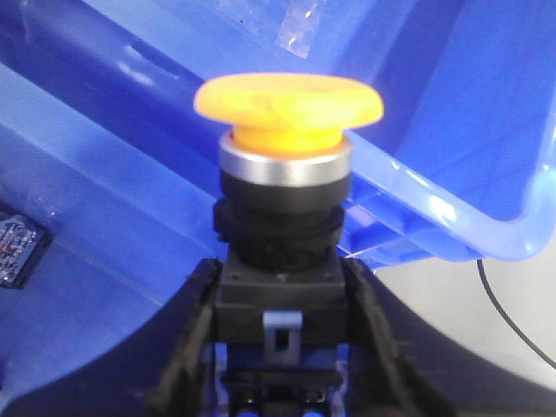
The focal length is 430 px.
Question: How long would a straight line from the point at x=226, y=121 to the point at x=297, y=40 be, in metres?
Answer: 0.281 m

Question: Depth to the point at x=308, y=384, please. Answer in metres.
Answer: 0.103 m

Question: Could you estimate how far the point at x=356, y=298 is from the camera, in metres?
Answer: 0.099 m

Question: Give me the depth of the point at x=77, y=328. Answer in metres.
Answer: 0.239 m

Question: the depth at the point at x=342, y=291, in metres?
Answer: 0.102 m

